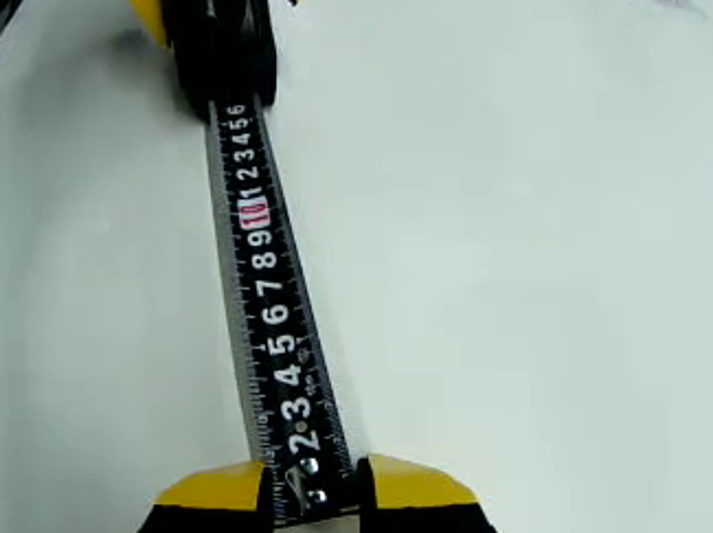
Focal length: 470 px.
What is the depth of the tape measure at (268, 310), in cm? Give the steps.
True span ≈ 2.5 cm
Opposite edges: (229, 321), (307, 301)
Span in pixels = √((307 − 229)² + (321 − 301)²) = 81 px
Depth = focal length × true span ÷ span in pixels = 470 × 2.5 ÷ 81 = 14.5 cm
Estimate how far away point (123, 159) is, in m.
0.199
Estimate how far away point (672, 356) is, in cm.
13.0
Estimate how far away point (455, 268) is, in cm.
15.8
